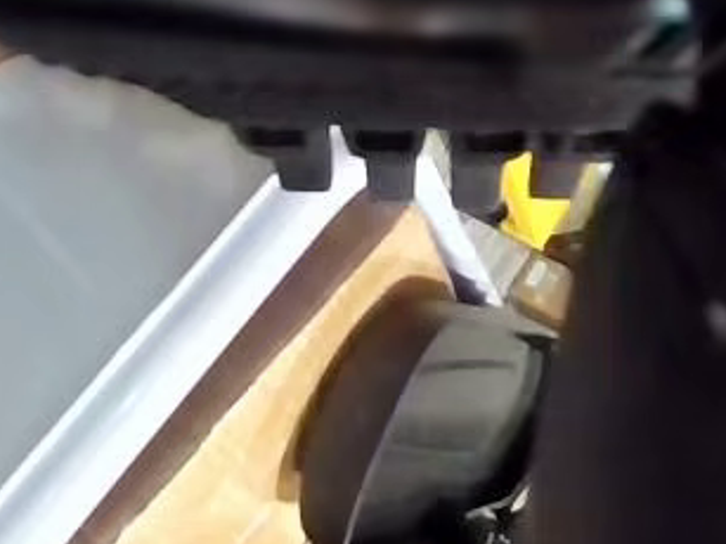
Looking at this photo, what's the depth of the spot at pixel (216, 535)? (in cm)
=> That's 35.1 centimeters.
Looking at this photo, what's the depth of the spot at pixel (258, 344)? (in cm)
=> That's 32.2 centimeters.
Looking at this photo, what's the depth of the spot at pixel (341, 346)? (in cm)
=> That's 33.9 centimeters.
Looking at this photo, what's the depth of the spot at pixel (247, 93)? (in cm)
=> That's 7.3 centimeters.
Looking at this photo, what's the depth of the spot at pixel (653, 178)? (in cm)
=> That's 5.1 centimeters.
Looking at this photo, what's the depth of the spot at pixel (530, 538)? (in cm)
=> That's 7.0 centimeters.
